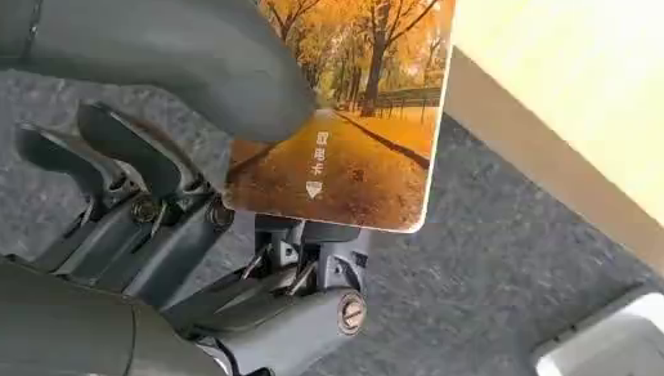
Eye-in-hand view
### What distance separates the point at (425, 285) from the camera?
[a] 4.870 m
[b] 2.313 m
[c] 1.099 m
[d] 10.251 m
c

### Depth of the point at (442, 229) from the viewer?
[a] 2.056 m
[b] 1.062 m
b

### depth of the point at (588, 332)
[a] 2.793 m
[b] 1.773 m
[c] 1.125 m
c

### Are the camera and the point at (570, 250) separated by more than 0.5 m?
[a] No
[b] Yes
b

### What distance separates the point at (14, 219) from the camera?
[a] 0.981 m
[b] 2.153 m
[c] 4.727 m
a

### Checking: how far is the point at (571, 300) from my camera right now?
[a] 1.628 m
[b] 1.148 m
b

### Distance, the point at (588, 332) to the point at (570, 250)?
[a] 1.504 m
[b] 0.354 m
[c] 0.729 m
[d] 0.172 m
d

